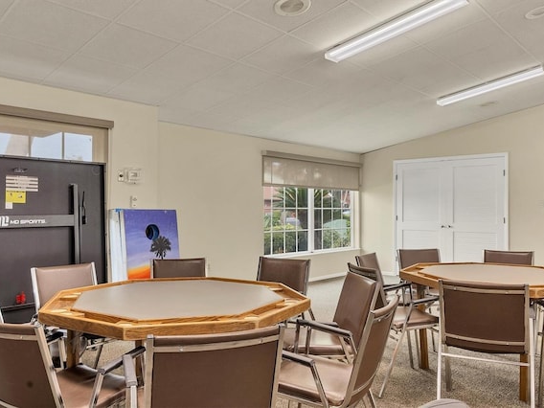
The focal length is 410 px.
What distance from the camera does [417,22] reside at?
332 centimetres

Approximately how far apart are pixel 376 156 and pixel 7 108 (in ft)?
20.7

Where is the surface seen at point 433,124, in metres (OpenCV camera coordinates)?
(2.65, -1.30, 6.71)

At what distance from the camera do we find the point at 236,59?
3.72 m

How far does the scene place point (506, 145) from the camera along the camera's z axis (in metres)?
6.56

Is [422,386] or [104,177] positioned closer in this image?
[422,386]

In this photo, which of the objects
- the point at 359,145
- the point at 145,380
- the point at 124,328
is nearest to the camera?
the point at 145,380

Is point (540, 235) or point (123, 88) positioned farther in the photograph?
point (540, 235)

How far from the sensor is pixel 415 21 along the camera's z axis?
3319 millimetres

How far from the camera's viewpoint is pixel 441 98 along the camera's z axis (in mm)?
5469

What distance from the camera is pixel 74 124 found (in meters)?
4.05

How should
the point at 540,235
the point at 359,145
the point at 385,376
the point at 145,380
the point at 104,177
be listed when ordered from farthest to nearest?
the point at 359,145
the point at 540,235
the point at 104,177
the point at 385,376
the point at 145,380

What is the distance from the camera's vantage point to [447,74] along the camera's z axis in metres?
4.66

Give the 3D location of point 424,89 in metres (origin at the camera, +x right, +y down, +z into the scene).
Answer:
(1.90, -1.43, 5.08)

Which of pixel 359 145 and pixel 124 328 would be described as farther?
pixel 359 145

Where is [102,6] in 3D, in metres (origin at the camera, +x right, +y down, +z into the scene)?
(-1.16, -1.34, 2.75)

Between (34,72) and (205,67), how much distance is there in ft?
4.90

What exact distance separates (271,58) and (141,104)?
168 centimetres

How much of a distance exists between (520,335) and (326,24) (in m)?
2.59

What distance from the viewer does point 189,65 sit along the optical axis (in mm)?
3743

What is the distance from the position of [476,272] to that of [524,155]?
4.05m

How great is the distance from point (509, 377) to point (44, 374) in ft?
10.4

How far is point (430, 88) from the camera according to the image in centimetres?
507
